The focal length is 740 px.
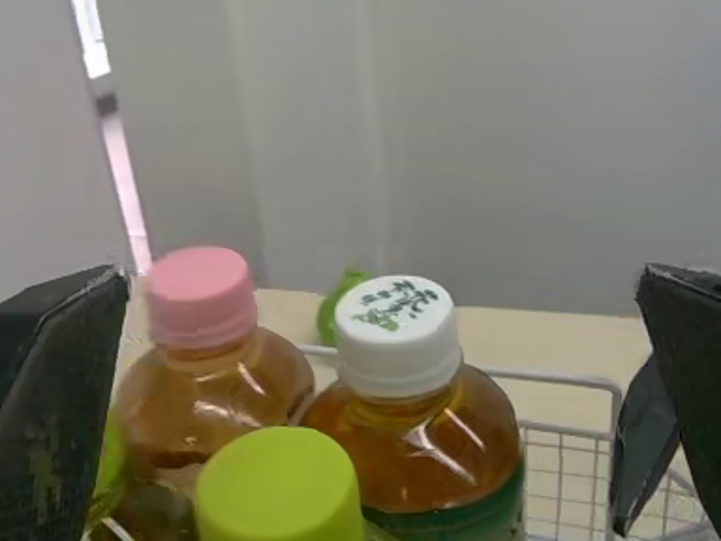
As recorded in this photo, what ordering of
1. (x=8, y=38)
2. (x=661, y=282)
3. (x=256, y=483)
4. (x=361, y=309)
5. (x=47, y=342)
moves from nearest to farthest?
1. (x=47, y=342)
2. (x=661, y=282)
3. (x=256, y=483)
4. (x=361, y=309)
5. (x=8, y=38)

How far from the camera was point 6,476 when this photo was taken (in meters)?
0.063

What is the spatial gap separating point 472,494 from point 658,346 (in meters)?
0.096

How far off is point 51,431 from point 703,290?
73mm

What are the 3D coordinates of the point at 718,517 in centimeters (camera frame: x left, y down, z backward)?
(-4.1, 2.8, -8.9)

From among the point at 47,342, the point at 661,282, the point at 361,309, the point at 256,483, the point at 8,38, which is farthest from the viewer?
the point at 8,38

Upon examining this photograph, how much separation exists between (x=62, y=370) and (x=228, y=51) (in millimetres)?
806

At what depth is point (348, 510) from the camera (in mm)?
131

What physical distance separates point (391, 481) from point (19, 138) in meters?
0.761

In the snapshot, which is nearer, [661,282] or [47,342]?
[47,342]

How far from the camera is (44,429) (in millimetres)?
70

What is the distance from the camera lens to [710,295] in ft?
0.284

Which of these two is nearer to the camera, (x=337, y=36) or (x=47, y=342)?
(x=47, y=342)

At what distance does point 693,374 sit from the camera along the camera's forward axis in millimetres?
91

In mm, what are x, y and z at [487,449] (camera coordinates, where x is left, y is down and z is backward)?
(-32, 45, -191)

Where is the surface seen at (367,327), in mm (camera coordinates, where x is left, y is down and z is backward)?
(-1, 13, -174)

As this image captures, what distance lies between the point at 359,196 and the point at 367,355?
3.100 ft

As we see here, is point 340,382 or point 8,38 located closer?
point 340,382

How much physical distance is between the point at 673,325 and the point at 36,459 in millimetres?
75

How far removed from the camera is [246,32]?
2.715 feet

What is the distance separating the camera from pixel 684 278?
3.66 inches

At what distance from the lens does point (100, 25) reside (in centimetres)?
88.1

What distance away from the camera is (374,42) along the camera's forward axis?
960mm
